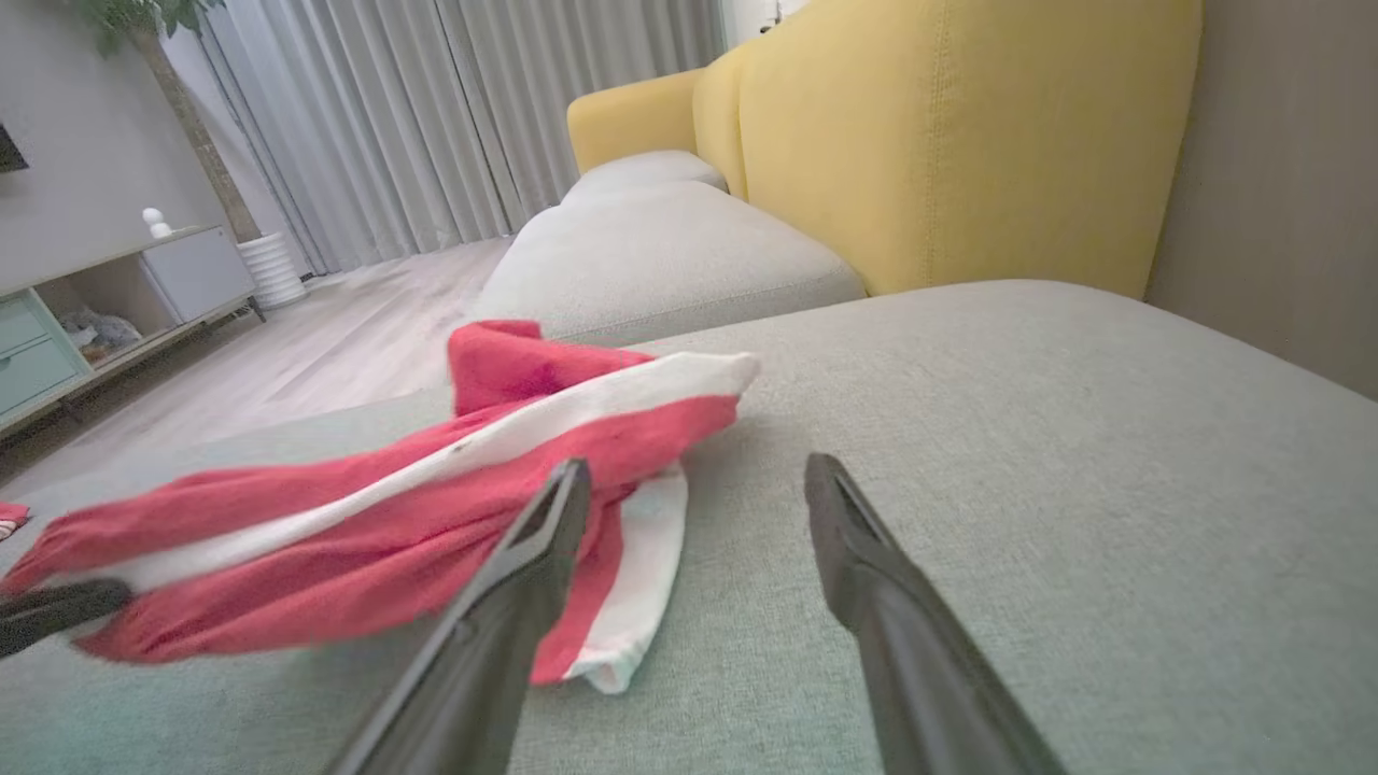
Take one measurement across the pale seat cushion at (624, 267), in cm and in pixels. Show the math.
True span ≈ 49.3 cm
Opposite edges: (481, 295), (802, 234)
Span in the image = √((802 - 481)² + (295 - 234)²) = 327 px
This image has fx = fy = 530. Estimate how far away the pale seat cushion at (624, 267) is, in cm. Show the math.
Depth = focal length · true span / span in the image = 530 · 49.3 / 327 = 79.9 cm
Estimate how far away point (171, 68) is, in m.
2.436
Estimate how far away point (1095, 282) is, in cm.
61.4
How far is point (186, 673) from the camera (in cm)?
21.9
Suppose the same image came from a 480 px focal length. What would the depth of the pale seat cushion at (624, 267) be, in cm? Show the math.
Depth = focal length · true span / span in the image = 480 · 49.3 / 327 = 72.4 cm
